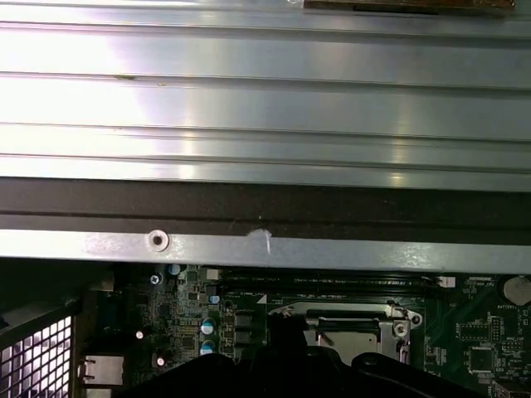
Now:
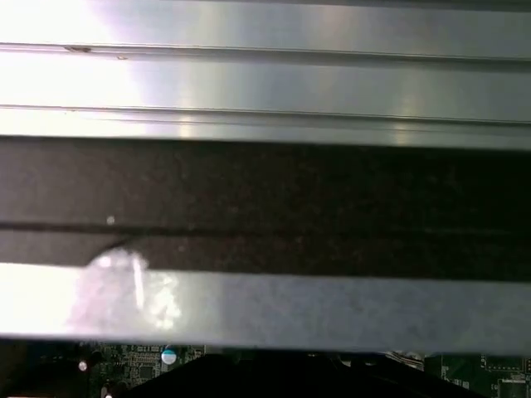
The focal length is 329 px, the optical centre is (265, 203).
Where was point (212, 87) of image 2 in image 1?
[236, 109]
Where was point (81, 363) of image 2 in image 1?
[138, 332]
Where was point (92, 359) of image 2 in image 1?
[146, 330]
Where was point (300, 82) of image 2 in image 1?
[309, 105]
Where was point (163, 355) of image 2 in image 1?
[203, 327]
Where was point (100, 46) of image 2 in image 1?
[143, 75]
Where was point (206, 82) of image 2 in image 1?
[231, 105]
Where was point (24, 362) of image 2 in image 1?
[94, 332]
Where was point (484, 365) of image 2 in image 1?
[458, 335]
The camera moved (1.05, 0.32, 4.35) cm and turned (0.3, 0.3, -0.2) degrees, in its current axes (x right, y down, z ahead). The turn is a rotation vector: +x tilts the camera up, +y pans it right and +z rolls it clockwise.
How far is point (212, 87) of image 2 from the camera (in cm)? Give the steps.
In image 1: (236, 109)
Lens distortion: small
With the camera's turn undone = (236, 109) rotated by (-0.3, -0.3, 0.2) degrees = (235, 111)
Disparity in y = 111 − 87 = 24 px
Pixels from centre = 111 − 203 = -92 px
Depth = (focal length × move down − pixels from centre × move ahead) ÷ disparity = (329 × 0.32 − (-92) × 4.35) ÷ 24 = (105.28 − (-400.2)) ÷ 24 = 505.48 ÷ 24 = 21.1 cm
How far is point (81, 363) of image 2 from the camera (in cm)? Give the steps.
In image 1: (138, 332)
Lens distortion: small
With the camera's turn undone = (138, 332) rotated by (-0.3, -0.3, 0.2) degrees = (135, 334)
Disparity in x = 135 − 81 = 54 px
Pixels from centre = 135 − 265 = -130 px
Depth = (focal length × move right − pixels from centre × move ahead) ÷ disparity = (329 × 1.05 − (-130) × 4.35) ÷ 54 = (345.45 − (-565.5)) ÷ 54 = 910.95 ÷ 54 = 16.9 cm
